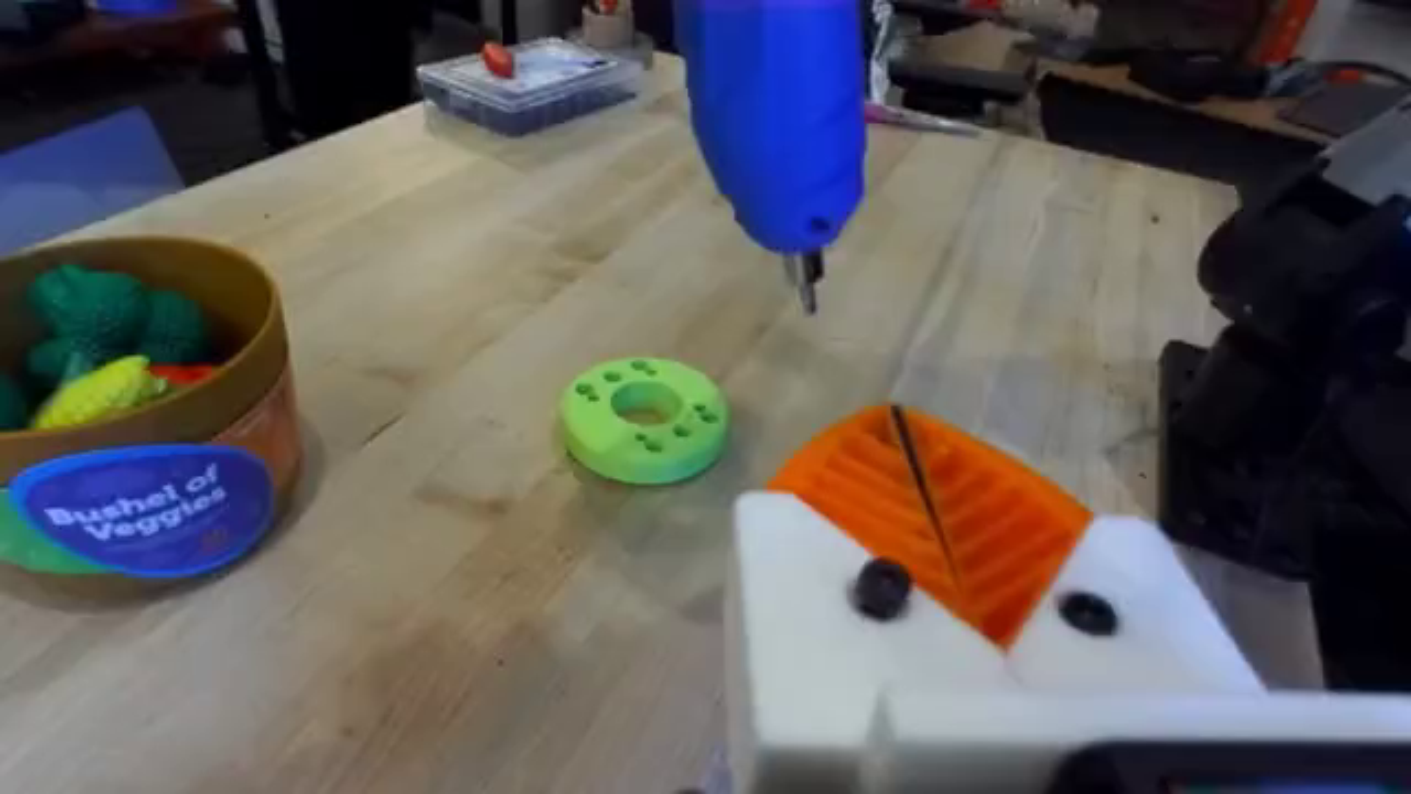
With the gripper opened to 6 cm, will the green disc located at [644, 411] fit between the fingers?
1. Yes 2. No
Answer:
2
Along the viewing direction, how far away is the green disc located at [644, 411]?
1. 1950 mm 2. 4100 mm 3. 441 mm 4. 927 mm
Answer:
3
